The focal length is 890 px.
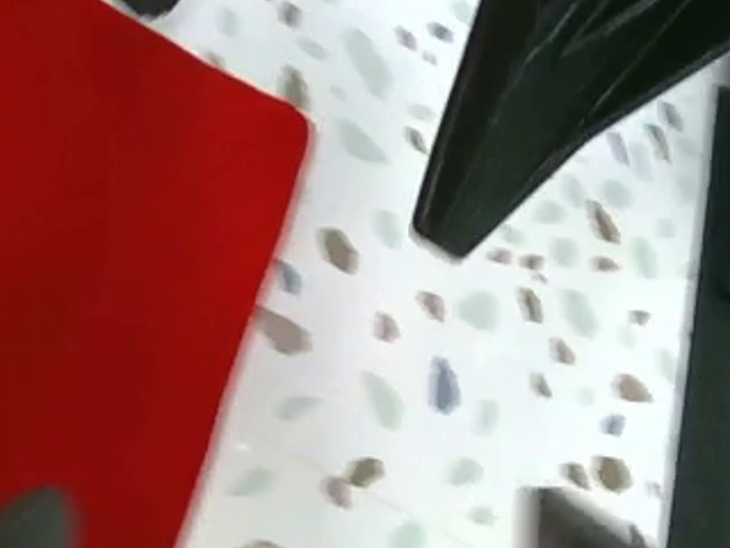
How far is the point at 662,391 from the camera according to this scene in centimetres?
38.8

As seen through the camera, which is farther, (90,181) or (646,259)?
(646,259)

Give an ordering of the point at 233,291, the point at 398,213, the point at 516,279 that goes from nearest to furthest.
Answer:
the point at 233,291
the point at 398,213
the point at 516,279

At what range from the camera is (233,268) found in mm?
272

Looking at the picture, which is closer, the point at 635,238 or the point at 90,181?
the point at 90,181

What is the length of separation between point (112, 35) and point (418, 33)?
137 millimetres

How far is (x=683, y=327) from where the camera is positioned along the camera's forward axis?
0.411m

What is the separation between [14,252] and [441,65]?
19.9cm

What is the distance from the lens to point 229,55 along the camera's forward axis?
303 millimetres

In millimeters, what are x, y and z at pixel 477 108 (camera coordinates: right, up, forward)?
(15, 23, 126)

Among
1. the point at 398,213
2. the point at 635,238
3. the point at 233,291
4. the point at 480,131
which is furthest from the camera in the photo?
the point at 635,238

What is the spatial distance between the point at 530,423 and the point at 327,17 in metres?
0.169

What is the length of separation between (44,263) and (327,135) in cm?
12.0

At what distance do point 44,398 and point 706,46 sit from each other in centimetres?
17.0

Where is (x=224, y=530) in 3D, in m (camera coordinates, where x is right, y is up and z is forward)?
(-0.040, -0.073, 0.247)

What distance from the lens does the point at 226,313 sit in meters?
0.265

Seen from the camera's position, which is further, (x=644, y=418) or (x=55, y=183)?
(x=644, y=418)

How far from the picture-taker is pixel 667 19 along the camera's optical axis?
139mm

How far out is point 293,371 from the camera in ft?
0.913

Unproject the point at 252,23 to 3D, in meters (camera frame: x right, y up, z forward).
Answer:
(-0.039, 0.085, 0.313)

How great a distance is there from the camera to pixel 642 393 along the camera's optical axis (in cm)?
37.9

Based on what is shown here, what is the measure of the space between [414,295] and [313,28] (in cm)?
10.3

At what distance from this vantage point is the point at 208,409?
25.2 centimetres
